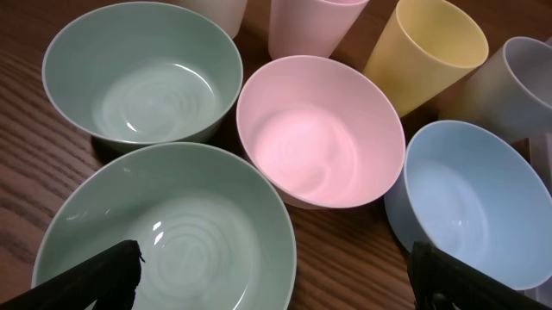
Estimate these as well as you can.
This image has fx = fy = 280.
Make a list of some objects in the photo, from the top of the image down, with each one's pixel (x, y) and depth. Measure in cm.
1. pink cup: [316, 27]; 21.5 cm
2. yellow cup: [425, 46]; 24.5 cm
3. green bowl: [130, 76]; 22.9 cm
4. gray cup: [510, 96]; 20.3 cm
5. pink cup: [317, 128]; 24.4 cm
6. blue bowl: [461, 189]; 24.4 cm
7. green bowl: [210, 231]; 18.8 cm

